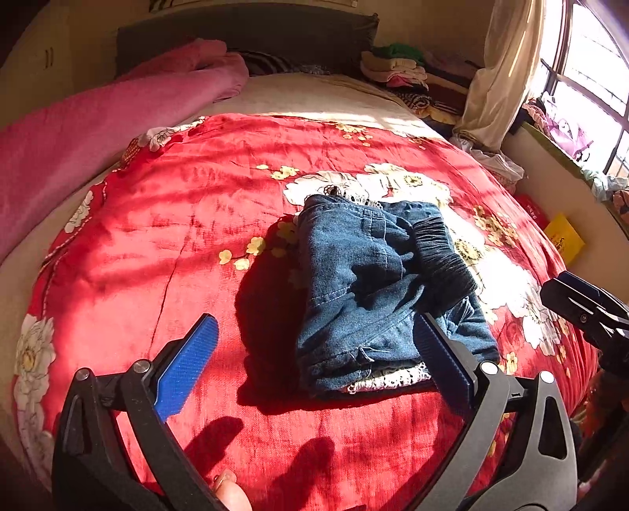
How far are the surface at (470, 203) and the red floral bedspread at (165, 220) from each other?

~19.1 inches

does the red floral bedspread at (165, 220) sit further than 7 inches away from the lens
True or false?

true

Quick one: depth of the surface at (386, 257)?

~7.2 inches

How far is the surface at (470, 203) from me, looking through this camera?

~14.9 inches

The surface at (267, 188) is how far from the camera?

~12.0 inches

